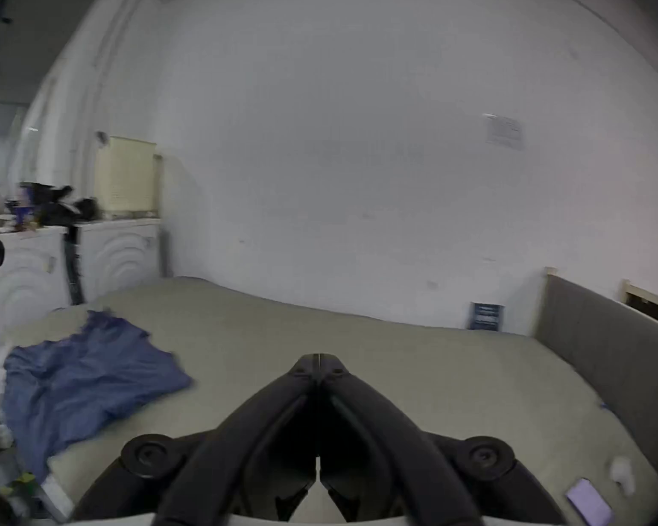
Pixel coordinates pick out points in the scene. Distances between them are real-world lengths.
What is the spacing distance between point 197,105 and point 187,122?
0.130 metres

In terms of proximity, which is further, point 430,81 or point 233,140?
point 233,140

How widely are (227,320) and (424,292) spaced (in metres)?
0.876

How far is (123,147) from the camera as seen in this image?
3.135 feet

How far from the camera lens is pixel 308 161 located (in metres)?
1.105

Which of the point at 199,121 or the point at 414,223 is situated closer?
the point at 414,223

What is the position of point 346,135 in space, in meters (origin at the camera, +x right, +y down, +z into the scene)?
(0.088, -0.600, 1.042)

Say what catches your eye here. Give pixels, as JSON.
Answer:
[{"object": "grey headboard", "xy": [622, 355]}, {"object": "phone", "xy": [590, 506]}, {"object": "shirt", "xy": [90, 374]}]

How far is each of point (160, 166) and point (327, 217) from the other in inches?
49.52

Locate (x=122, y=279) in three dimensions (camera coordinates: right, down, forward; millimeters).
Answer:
(-1132, 110, 1014)

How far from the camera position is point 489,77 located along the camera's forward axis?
804mm

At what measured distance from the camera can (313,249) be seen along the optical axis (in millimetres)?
1173

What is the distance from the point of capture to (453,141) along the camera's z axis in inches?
36.72

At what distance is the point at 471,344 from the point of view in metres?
0.863

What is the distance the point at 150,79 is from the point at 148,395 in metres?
2.238

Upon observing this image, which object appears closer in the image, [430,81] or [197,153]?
[430,81]

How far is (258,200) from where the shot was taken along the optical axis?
1199 mm

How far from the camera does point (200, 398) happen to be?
468 millimetres
